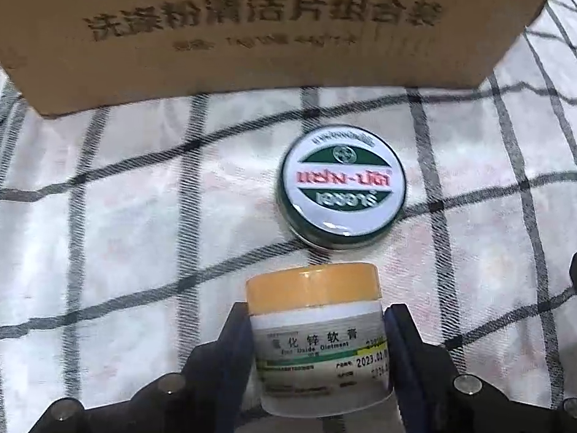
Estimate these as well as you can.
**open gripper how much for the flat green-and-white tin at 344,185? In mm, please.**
Close to 47 mm.

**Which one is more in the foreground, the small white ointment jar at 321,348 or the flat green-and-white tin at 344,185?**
Going with the small white ointment jar.

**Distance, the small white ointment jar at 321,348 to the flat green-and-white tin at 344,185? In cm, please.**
Around 6.3 cm, point to point.

